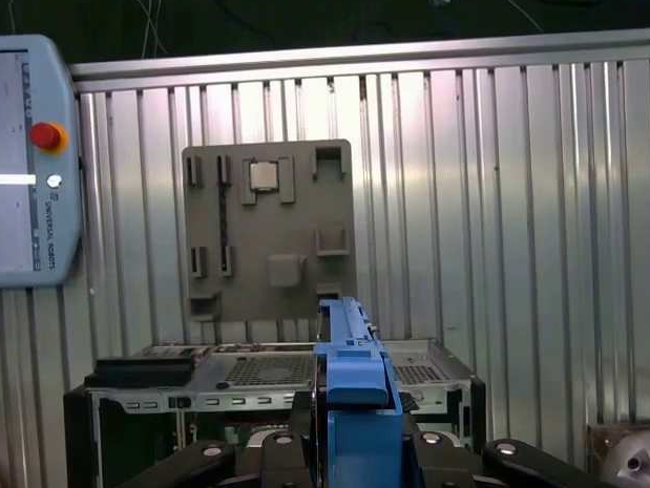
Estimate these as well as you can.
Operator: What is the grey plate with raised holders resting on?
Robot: The ribbed metal surface
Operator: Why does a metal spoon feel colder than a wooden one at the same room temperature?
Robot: Metal conducts heat away from your hand faster than wood does.
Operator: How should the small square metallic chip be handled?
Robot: Gently, by its edges
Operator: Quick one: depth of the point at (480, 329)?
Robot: Around 52.3 centimeters.
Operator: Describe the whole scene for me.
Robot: A gripper holding a blue part is over a ribbed metal work surface, with an open metal computer case below it. A grey plate with raised holders and a small square chip lies further back. A robot teach pendant with a red button is at the left.
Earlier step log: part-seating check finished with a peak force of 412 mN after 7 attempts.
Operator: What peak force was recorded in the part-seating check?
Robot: 412 mN
